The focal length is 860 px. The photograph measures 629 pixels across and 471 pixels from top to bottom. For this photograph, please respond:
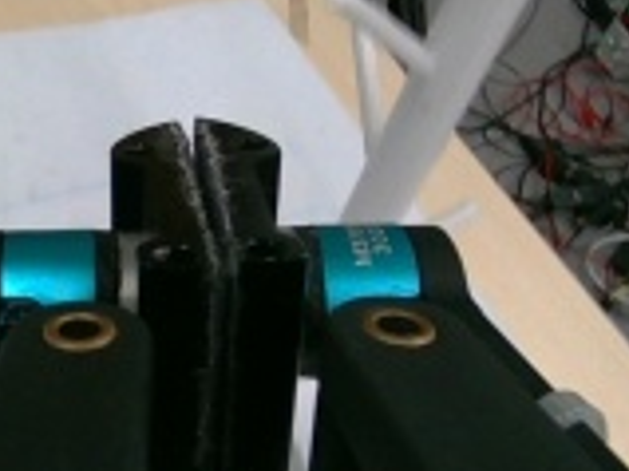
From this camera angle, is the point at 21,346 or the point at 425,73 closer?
the point at 21,346

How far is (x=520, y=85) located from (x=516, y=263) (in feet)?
4.090

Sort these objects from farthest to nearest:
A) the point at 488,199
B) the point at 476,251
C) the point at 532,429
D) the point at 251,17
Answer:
the point at 251,17 → the point at 488,199 → the point at 476,251 → the point at 532,429

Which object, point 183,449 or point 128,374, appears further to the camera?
point 183,449

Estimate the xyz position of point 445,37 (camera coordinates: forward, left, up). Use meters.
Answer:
(0.256, -0.035, 0.055)

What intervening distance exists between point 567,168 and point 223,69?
3.697ft

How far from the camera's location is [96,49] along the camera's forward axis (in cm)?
51.0

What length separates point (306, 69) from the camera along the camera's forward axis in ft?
1.794

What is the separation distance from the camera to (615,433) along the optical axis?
44.6 cm

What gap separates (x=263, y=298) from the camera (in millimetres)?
91

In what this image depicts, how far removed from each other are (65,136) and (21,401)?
16.49 inches

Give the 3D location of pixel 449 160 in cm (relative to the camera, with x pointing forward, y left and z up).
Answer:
(53.9, -7.6, 4.4)

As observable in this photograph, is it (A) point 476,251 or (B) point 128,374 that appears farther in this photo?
(A) point 476,251

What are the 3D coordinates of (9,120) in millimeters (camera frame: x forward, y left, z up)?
(456, 168, 64)

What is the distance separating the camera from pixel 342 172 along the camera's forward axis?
0.498 m

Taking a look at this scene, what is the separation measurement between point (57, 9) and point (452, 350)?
0.528 m

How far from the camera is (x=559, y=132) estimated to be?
63.76 inches

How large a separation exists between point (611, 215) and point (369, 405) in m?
1.510

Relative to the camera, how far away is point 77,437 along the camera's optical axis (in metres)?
0.059

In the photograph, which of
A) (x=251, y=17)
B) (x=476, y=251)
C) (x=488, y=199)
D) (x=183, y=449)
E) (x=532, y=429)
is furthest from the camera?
(x=251, y=17)

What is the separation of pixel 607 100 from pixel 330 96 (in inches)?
50.20

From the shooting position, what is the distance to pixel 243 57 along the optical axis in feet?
1.764

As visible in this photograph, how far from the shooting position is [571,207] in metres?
1.501
